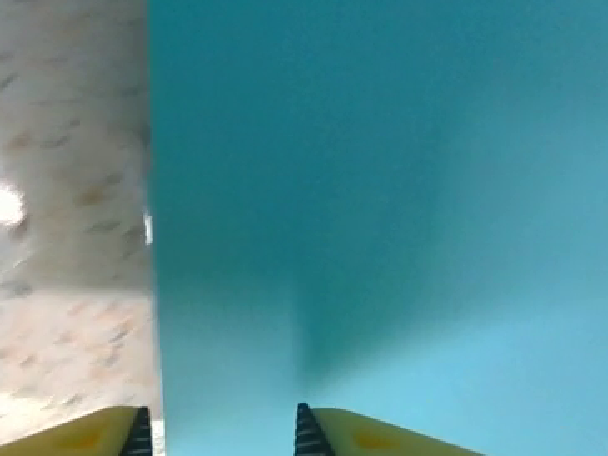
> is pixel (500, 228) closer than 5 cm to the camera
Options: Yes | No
No
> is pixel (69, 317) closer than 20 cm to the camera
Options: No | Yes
Yes
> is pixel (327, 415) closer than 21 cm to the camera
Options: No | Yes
Yes
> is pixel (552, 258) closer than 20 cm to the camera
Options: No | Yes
Yes
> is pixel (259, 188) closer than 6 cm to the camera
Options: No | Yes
No
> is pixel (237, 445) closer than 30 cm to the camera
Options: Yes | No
Yes
